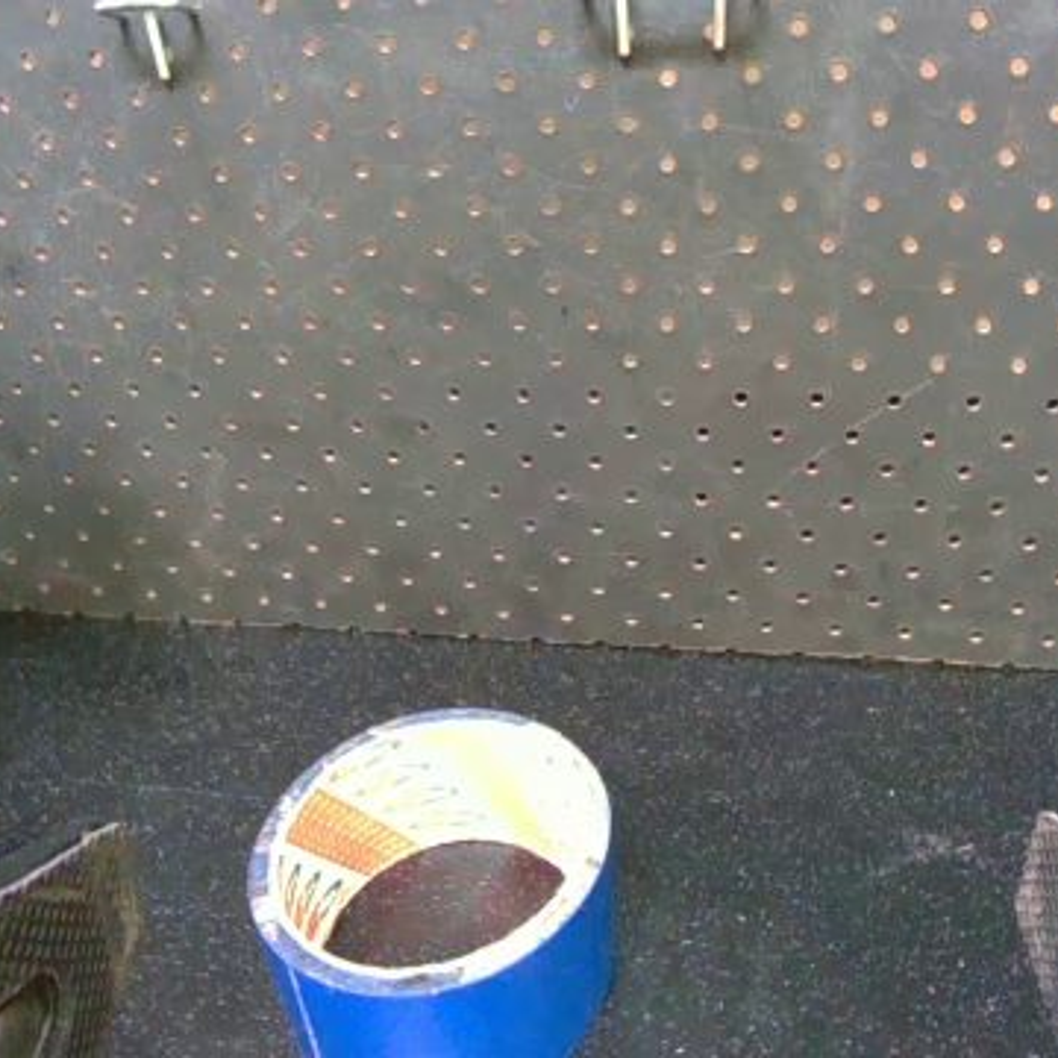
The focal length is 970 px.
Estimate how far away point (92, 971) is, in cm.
8.8
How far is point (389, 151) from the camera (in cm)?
32.1
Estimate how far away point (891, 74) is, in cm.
28.4
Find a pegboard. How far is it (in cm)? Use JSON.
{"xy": [933, 327], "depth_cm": 31.3}
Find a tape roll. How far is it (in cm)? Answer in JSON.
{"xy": [456, 780], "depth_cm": 28.1}
